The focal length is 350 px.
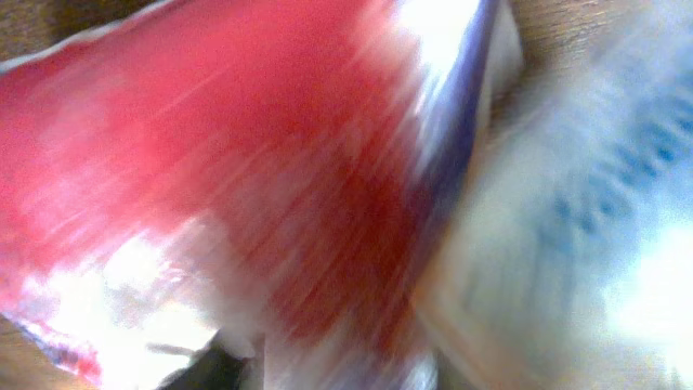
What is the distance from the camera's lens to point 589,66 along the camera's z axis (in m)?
0.092

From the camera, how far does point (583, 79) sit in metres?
0.093

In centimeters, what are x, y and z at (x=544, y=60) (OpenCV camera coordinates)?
(5.2, -3.6, 9.2)

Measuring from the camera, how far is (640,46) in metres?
0.089

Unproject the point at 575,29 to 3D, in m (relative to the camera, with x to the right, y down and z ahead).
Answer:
(0.058, -0.042, 0.088)

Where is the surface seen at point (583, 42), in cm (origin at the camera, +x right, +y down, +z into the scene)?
(6.1, -4.0, 9.0)

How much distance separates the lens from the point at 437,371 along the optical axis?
6.4 cm

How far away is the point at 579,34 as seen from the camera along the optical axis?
0.089m

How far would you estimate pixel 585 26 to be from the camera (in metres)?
0.088

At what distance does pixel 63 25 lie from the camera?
0.321 ft

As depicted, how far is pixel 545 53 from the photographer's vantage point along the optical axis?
9.1 cm

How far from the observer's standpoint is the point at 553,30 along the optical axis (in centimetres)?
8.9
